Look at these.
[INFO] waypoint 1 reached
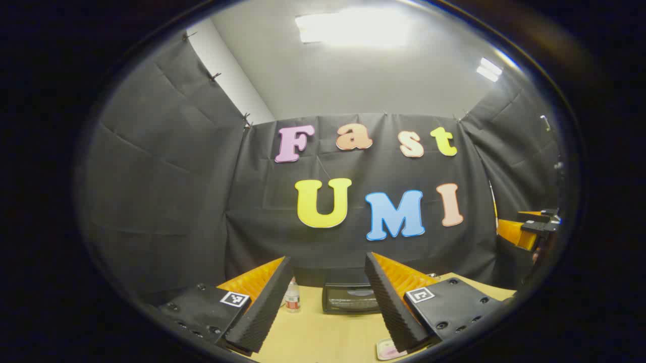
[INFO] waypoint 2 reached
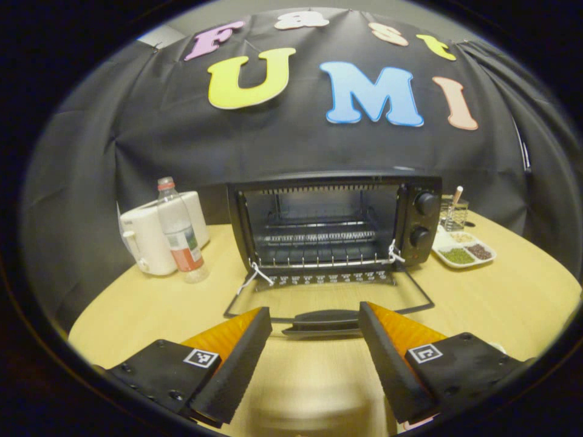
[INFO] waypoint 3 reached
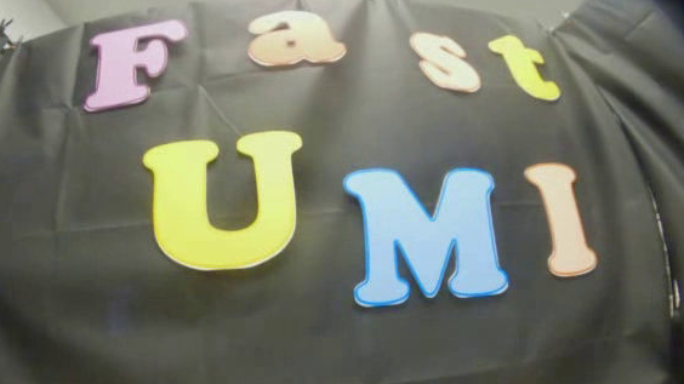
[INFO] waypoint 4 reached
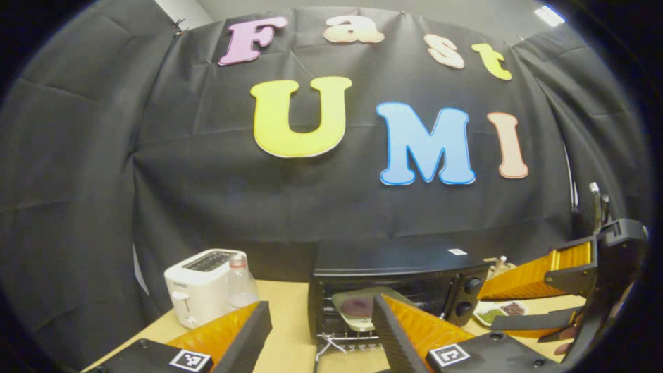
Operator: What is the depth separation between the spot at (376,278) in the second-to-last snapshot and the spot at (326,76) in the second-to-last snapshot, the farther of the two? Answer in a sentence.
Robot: Behind the spot at (376,278) in the second-to-last snapshot, at a greater camera distance, sits the spot at (326,76) in the second-to-last snapshot, by 0.229 m.
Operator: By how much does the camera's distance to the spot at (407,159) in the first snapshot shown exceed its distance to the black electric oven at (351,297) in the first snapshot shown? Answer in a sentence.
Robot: The distance from the camera to the spot at (407,159) in the first snapshot shown exceeds that to the black electric oven at (351,297) in the first snapshot shown by 0.554 m.
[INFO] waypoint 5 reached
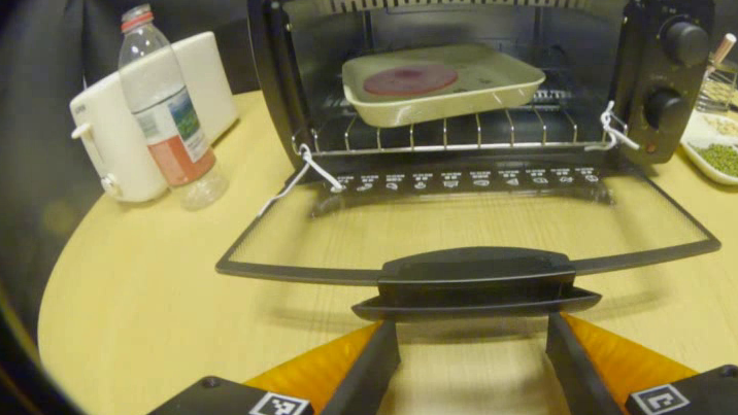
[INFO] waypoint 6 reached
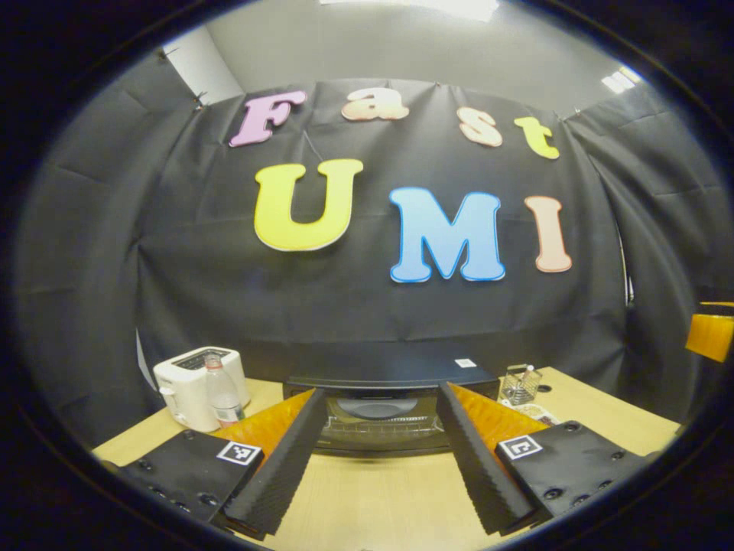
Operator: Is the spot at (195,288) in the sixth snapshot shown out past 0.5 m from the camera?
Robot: yes
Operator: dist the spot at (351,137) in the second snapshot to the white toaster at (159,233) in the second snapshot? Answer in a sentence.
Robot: A straight line from the spot at (351,137) in the second snapshot to the white toaster at (159,233) in the second snapshot would be 0.643 m long.
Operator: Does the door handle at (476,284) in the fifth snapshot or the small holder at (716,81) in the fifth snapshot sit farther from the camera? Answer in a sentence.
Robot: Seen from the camera, of the door handle at (476,284) in the fifth snapshot and the small holder at (716,81) in the fifth snapshot the further one is the small holder.
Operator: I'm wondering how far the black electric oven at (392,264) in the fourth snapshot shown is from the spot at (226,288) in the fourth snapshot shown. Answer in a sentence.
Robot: Measured point to point, the spot at (226,288) in the fourth snapshot shown and the black electric oven at (392,264) in the fourth snapshot shown are 0.364 m apart.
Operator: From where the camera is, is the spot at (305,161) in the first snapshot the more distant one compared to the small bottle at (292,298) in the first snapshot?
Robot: yes
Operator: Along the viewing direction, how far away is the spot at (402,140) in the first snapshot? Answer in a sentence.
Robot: The distance between the lens and the spot at (402,140) in the first snapshot is 1.125 m.
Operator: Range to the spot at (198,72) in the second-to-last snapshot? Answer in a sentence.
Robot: The camera sees the spot at (198,72) in the second-to-last snapshot at a depth of 0.392 m.
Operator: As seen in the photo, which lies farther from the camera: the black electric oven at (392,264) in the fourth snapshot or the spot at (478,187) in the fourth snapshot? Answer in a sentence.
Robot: From the camera's viewpoint, the farther of the black electric oven at (392,264) in the fourth snapshot and the spot at (478,187) in the fourth snapshot is the spot at (478,187) in the fourth snapshot.
